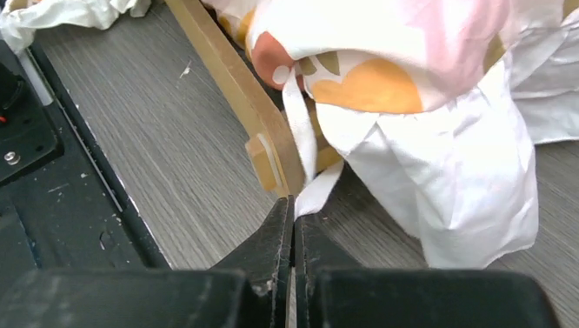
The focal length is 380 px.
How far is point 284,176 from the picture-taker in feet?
0.576

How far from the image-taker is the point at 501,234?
168 mm

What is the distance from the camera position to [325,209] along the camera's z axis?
0.258 meters

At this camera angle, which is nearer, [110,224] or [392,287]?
[392,287]

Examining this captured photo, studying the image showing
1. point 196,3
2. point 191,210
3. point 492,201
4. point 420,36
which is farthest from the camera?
point 191,210

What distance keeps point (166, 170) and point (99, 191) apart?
53 mm

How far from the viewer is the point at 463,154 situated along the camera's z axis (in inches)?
5.86

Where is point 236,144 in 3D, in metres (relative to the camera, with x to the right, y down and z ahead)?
(-0.042, -0.015, 0.301)

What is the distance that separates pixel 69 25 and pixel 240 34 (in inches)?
13.12

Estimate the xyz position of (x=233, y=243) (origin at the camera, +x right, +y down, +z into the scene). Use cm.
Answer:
(-3.8, 5.4, 25.5)

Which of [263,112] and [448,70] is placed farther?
[263,112]

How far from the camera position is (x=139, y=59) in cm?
38.0

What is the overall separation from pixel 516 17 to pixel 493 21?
0.021 m

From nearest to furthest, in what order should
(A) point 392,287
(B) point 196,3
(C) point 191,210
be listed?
(A) point 392,287, (B) point 196,3, (C) point 191,210

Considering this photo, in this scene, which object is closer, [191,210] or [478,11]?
[478,11]

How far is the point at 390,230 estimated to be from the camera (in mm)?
244

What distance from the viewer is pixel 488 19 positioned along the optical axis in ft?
0.463

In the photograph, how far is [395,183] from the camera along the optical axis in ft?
0.517

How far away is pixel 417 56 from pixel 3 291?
294mm

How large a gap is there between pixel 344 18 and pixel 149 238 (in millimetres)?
208

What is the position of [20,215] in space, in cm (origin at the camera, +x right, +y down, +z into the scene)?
(-20.5, 3.9, 29.0)

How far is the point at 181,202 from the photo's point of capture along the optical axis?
11.00 inches

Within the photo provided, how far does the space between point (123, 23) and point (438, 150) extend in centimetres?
39.6
